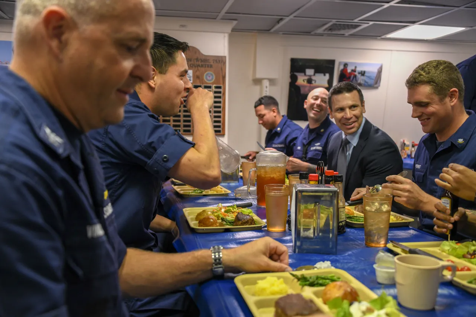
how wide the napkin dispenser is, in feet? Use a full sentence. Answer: The real width of the napkin dispenser is roughly 0.4 feet.
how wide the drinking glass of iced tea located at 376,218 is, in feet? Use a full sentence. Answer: The real width of the drinking glass of iced tea located at 376,218 is roughly 0.2 feet.
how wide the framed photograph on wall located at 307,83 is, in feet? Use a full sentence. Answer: The real width of the framed photograph on wall located at 307,83 is roughly 1.2 feet.
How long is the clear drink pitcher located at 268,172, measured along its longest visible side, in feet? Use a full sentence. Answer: Taking its longest dimension, the clear drink pitcher located at 268,172 measures about 0.7 feet.
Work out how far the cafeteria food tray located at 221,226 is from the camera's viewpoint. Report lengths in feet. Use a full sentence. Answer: The camera is separated from the cafeteria food tray located at 221,226 by 5.3 feet.
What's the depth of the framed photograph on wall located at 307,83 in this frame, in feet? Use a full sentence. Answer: By my estimate, the framed photograph on wall located at 307,83 is 15.2 feet from the camera.
